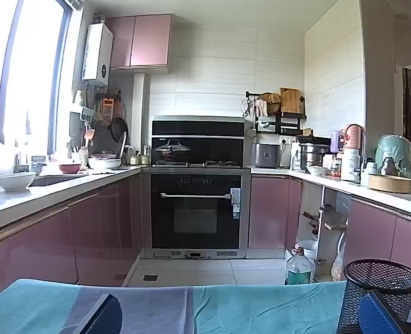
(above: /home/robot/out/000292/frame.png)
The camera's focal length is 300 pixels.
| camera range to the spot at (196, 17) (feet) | 9 |
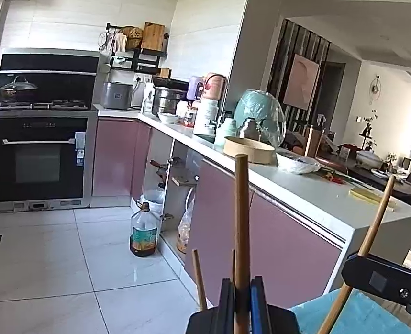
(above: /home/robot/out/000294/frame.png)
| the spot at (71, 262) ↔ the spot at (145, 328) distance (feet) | 2 |
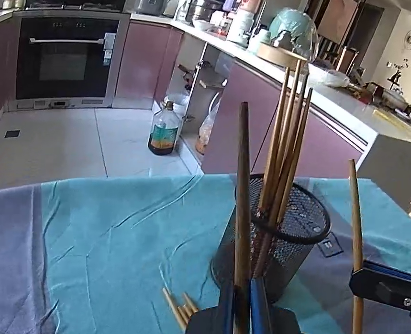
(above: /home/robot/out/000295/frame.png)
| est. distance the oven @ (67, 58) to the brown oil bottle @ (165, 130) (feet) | 3 |
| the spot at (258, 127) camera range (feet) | 4 |
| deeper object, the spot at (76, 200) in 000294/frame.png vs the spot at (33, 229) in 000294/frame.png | spot at (76, 200) in 000294/frame.png |
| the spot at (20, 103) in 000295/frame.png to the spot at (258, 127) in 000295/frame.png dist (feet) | 6 |
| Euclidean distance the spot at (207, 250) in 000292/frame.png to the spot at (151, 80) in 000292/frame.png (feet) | 6 |
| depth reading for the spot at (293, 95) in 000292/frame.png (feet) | 9 |
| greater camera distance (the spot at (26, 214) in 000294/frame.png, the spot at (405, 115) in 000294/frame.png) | spot at (405, 115) in 000294/frame.png |
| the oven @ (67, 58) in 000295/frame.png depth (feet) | 6 |
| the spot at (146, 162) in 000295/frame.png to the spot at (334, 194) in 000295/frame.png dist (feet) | 5 |
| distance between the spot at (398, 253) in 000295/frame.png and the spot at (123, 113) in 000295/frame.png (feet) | 7 |
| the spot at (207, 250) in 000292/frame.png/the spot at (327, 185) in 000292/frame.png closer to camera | spot at (327, 185) in 000292/frame.png |
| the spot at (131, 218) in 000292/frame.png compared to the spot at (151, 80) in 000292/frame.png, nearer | spot at (131, 218) in 000292/frame.png |
